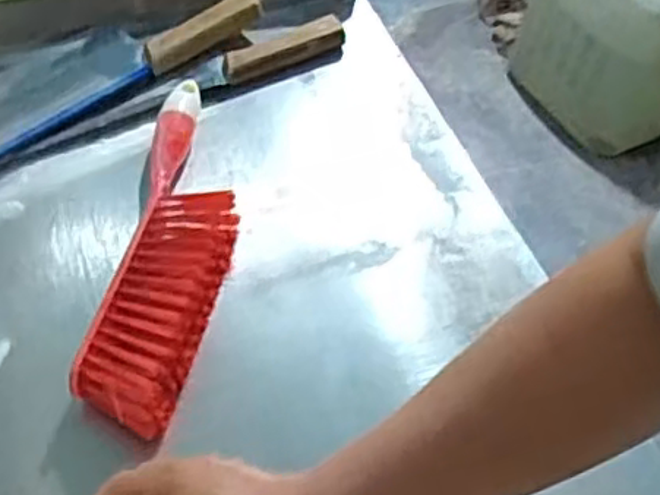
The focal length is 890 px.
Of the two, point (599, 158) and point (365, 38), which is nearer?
point (365, 38)

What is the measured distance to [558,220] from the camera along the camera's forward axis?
64.08 inches

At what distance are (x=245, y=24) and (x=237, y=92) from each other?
7.2 centimetres

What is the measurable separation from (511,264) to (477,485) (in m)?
0.271

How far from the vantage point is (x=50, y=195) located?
678 millimetres

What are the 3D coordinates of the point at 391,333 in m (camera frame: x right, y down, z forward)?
(0.042, 0.059, 0.617)

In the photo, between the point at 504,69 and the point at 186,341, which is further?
the point at 504,69

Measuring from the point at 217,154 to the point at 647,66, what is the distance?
114.7cm

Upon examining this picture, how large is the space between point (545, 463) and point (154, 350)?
244mm

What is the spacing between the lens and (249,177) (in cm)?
69.5

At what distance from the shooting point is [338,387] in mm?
594

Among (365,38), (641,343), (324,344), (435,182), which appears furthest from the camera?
(365,38)

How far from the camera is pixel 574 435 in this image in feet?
1.354

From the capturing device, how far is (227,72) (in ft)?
2.461

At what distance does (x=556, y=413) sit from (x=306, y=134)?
386 millimetres

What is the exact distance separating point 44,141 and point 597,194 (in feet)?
3.918

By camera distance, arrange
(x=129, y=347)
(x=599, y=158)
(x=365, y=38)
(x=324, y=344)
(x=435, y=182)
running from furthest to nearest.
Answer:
1. (x=599, y=158)
2. (x=365, y=38)
3. (x=435, y=182)
4. (x=324, y=344)
5. (x=129, y=347)

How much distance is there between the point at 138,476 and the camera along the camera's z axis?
0.453 m

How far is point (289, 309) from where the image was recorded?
0.624 meters

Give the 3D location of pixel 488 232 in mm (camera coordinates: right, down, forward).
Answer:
(119, -12, 680)

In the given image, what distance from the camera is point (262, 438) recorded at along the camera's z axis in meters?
0.569

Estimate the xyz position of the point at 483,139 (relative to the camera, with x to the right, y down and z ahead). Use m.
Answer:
(0.299, -0.210, 1.752)

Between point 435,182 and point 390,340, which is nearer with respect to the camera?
point 390,340
